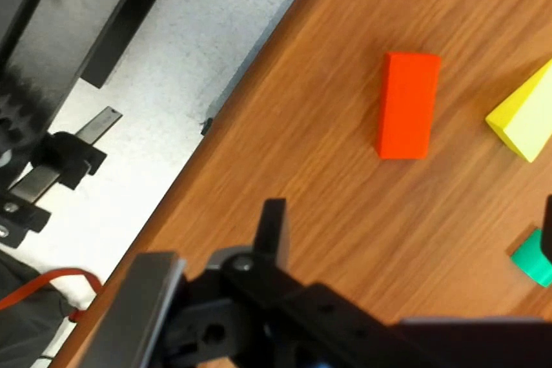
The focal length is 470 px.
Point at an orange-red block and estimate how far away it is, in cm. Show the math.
Location: (410, 68)
Endpoints: (402, 158), (413, 54)
Size in the image = √((413 - 402)² + (158 - 54)²) = 105 px
Real size ≈ 6.2 cm
Distance = focal length × real size / size in the image = 470 × 6.2 / 105 = 27.8 cm
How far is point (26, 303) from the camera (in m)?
1.06
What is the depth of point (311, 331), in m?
0.08
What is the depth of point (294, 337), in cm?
9.0
